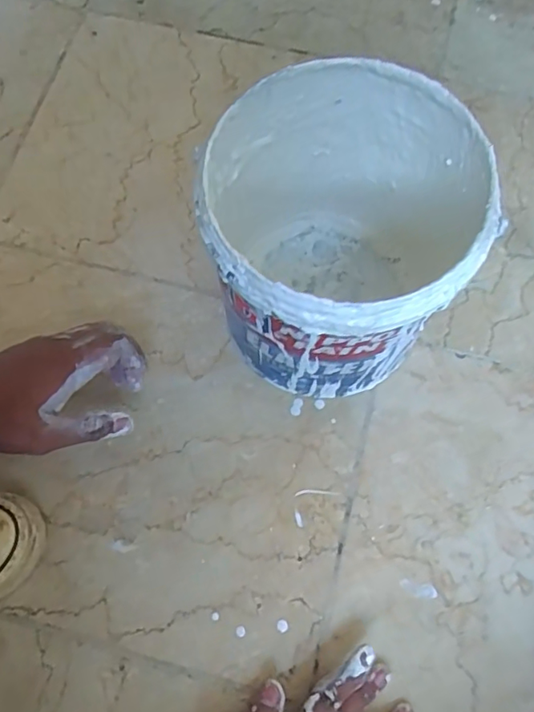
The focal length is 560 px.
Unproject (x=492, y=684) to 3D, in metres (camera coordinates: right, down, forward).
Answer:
(0.164, 0.239, 0.405)

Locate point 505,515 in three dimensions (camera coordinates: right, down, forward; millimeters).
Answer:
(191, 127, 444)

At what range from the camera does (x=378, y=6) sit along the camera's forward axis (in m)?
0.612

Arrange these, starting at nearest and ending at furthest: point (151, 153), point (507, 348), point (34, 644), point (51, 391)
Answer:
1. point (51, 391)
2. point (34, 644)
3. point (507, 348)
4. point (151, 153)

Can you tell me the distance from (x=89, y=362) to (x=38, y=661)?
0.757ft

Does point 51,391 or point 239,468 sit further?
point 239,468

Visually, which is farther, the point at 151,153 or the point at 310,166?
the point at 151,153

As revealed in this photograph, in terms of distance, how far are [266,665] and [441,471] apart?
0.201 m

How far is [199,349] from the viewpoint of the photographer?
49.3 centimetres

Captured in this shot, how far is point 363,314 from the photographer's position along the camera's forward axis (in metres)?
0.307

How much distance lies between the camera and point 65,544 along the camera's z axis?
0.445 meters

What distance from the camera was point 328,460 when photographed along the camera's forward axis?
1.514ft

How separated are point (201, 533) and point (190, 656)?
88 mm

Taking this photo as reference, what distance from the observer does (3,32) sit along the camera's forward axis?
1.980ft

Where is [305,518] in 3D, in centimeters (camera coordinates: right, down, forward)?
(3.1, 13.1, 44.7)

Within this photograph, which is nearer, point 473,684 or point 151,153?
point 473,684

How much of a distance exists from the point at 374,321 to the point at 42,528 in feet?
1.012

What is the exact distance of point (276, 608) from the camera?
426 millimetres

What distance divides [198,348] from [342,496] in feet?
0.582

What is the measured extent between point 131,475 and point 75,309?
16.4cm

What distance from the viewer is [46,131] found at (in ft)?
1.845

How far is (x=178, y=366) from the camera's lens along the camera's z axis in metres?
0.491

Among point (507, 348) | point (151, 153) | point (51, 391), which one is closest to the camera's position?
point (51, 391)
